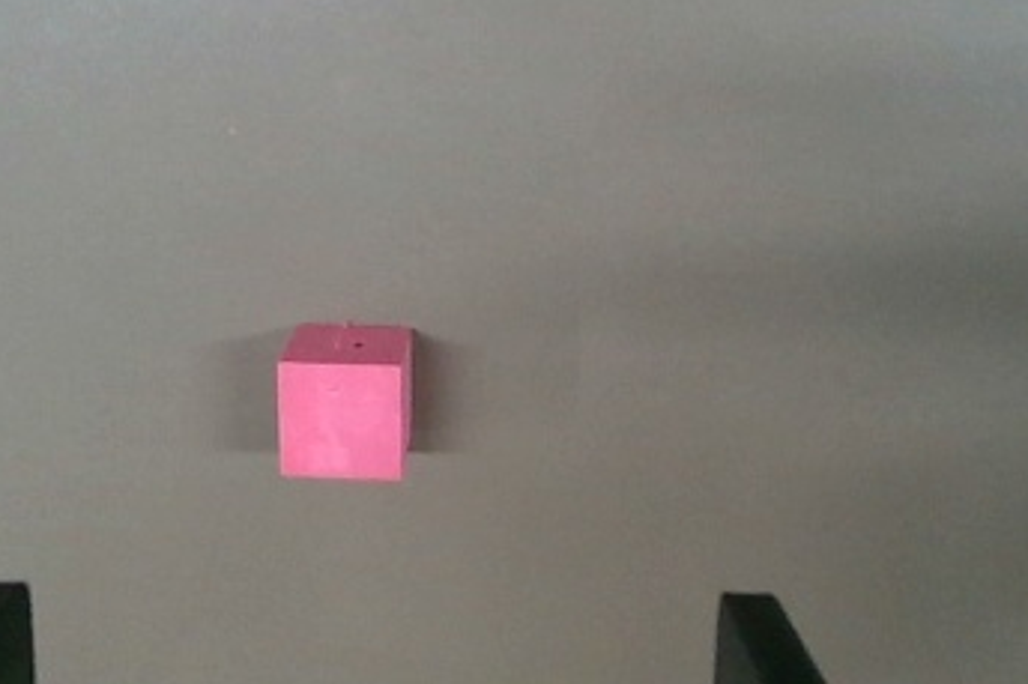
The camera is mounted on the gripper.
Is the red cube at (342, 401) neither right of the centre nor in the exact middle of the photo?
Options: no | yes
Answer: yes
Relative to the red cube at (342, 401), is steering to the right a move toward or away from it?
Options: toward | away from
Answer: away from
